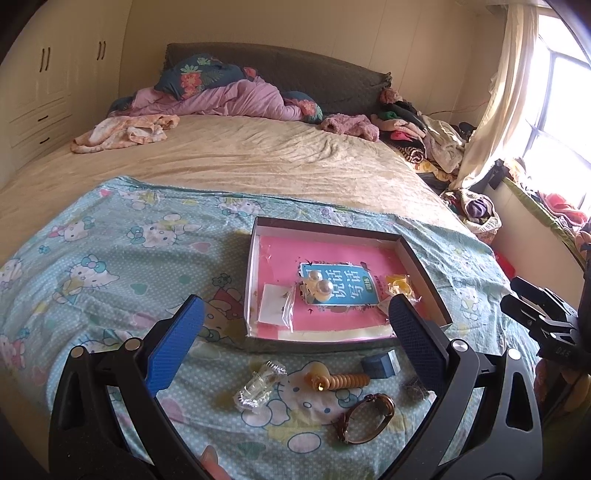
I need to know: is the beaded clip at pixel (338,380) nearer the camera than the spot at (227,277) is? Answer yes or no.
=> yes
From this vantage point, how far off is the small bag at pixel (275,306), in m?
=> About 0.277 meters from the camera.
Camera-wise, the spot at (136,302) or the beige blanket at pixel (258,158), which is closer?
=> The spot at (136,302) is nearer the lens.
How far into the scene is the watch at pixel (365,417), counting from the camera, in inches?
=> Estimated at 7.5 inches.
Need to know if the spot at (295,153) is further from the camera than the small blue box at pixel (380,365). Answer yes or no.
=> yes
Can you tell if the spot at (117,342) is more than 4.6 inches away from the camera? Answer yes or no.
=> yes
